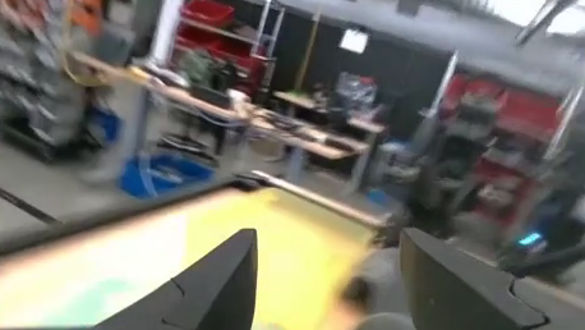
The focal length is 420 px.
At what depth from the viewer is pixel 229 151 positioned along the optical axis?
4.563m

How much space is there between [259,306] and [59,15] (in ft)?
10.444

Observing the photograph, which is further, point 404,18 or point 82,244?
point 404,18

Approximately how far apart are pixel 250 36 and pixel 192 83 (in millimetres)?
2359

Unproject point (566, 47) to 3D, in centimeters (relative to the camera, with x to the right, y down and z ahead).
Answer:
(287.0, -122.3, 433.0)

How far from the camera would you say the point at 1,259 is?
16.16 inches

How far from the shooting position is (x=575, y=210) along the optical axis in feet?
14.313

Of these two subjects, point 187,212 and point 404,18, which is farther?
point 404,18

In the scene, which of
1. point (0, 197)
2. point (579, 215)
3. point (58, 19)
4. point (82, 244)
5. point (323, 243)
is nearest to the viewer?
point (82, 244)

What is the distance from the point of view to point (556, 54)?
4382mm

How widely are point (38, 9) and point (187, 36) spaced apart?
2.326m

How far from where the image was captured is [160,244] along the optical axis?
53.3 cm

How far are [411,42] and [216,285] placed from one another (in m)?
5.193

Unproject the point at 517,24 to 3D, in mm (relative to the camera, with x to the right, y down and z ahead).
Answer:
(2410, -1493, 4435)

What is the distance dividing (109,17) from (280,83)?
2464mm

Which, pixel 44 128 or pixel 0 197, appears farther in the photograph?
pixel 44 128

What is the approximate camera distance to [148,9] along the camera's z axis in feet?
17.604

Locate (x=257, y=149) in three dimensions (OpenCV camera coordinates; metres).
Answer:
(-0.387, -0.171, 4.566)

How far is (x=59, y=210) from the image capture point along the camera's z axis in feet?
8.417

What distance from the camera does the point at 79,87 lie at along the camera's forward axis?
3237 millimetres

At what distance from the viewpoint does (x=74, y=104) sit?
3260 mm

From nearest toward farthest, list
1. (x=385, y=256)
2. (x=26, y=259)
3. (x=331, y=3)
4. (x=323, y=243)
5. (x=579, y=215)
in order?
(x=26, y=259) → (x=385, y=256) → (x=323, y=243) → (x=579, y=215) → (x=331, y=3)

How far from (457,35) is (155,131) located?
3480 millimetres
